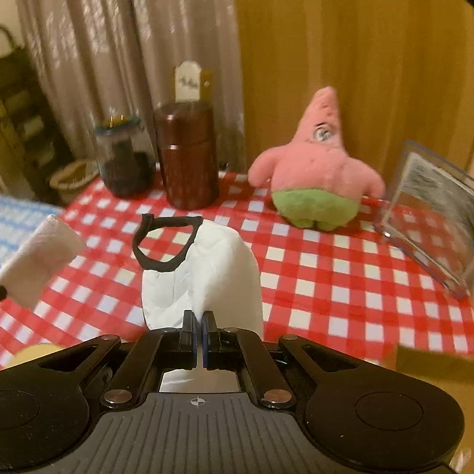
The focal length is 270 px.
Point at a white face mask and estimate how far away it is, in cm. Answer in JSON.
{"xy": [213, 274], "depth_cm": 15.5}
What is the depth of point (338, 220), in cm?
40.7
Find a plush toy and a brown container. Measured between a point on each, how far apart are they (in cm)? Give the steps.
Plush toy: pixel (318, 185), depth ≈ 37.4 cm
Brown container: pixel (184, 125), depth ≈ 41.4 cm
Difference across the image ≈ 23.0 cm
Depth difference = 41.4 - 37.4 = 4.0 cm
Total distance = √(difference across the image² + depth difference²) = √(23.0² + 4.0²) = 23.3 cm
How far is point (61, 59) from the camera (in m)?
1.337
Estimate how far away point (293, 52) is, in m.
0.364
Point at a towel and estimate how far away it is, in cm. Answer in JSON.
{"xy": [53, 245], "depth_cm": 24.4}
